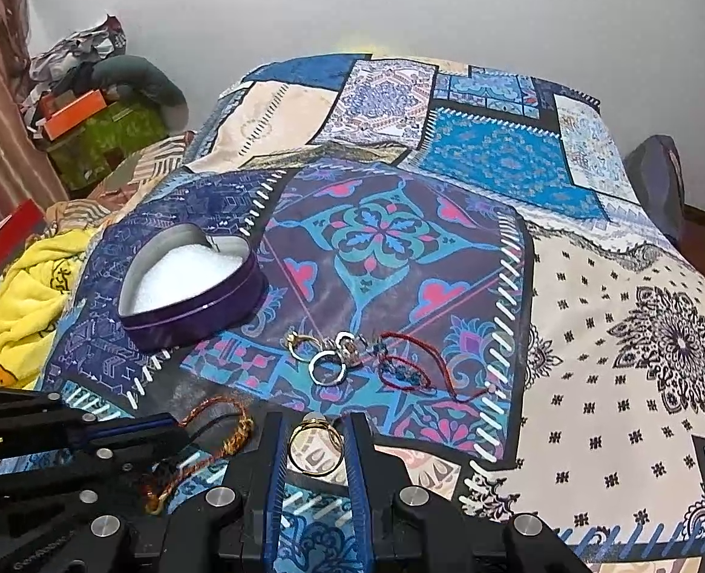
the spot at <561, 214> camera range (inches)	14.6
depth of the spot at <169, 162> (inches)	38.3
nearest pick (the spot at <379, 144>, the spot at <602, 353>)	spot at <602, 353>
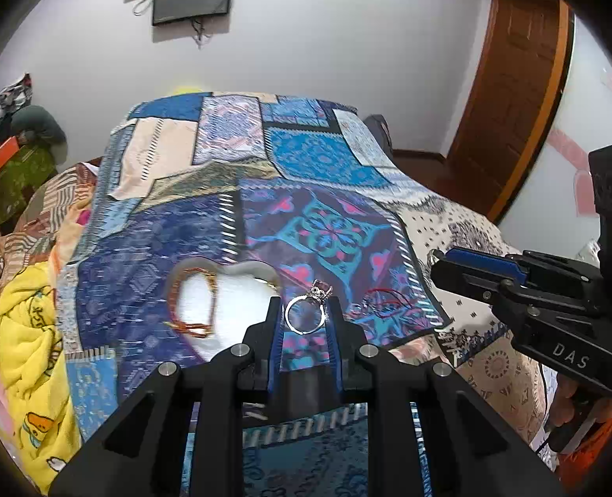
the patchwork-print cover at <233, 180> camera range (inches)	12.6
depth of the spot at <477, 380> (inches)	6.7
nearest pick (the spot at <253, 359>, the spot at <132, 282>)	spot at <253, 359>
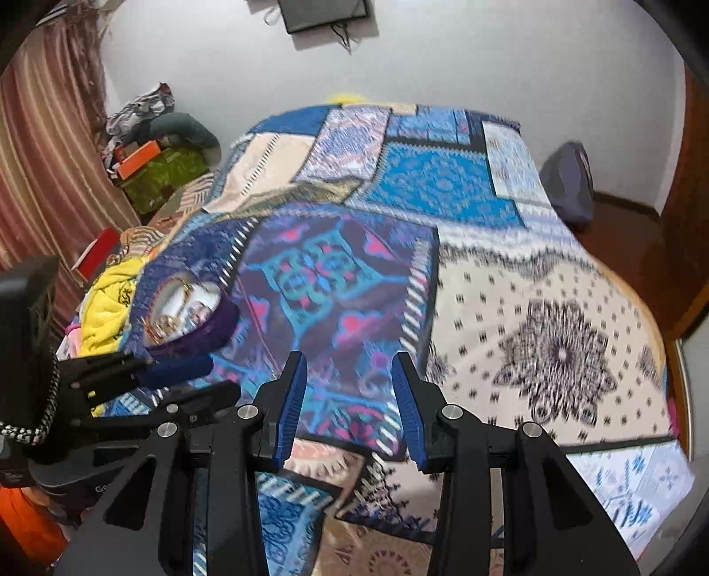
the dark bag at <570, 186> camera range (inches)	34.6
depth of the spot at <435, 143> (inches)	20.1
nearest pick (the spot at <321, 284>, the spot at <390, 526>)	spot at <390, 526>
